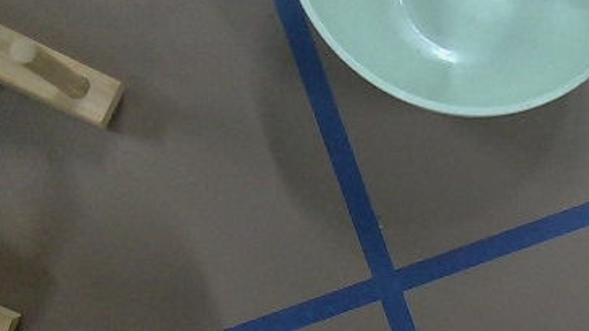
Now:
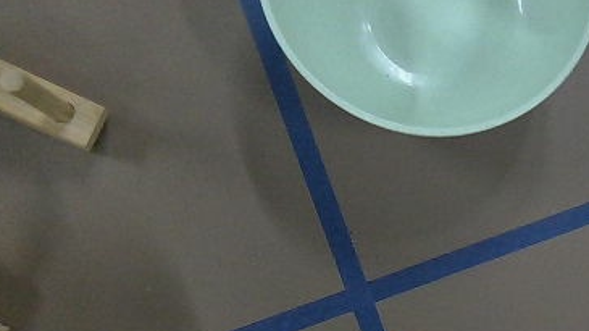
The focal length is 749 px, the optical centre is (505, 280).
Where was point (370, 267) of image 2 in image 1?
[398, 254]
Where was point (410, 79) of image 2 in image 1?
[444, 55]
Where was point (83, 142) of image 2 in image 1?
[97, 119]
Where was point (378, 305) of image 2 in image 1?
[406, 294]
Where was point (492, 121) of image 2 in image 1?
[535, 100]
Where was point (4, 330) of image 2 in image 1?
[14, 316]
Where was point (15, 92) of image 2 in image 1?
[27, 64]
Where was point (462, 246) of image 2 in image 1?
[495, 233]
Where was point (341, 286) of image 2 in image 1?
[367, 274]
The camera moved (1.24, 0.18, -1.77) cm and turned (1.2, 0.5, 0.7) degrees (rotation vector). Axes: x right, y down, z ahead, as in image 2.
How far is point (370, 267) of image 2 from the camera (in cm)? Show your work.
In image 1: (398, 254)
Lens distortion: small
Without the rotation = (398, 254) rotated by (-1.2, -0.5, -0.7) degrees = (391, 271)
Parallax in x = 391 - 370 = 21 px
Pixels from centre = 391 - 505 = -114 px
Depth = (focal length × move right - pixels from centre × move ahead) / parallax = (749 × 1.24 - (-114) × (-1.77)) / 21 = (928.76 - 201.78) / 21 = 726.98 / 21 = 34.6 cm
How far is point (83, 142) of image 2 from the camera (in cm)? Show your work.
In image 1: (97, 119)
Lens distortion: small
Without the rotation = (97, 119) rotated by (-1.2, -0.5, -0.7) degrees = (88, 140)
Parallax in x = 88 - 83 = 5 px, too small to triangulate
Depth ≈ 31.0 cm
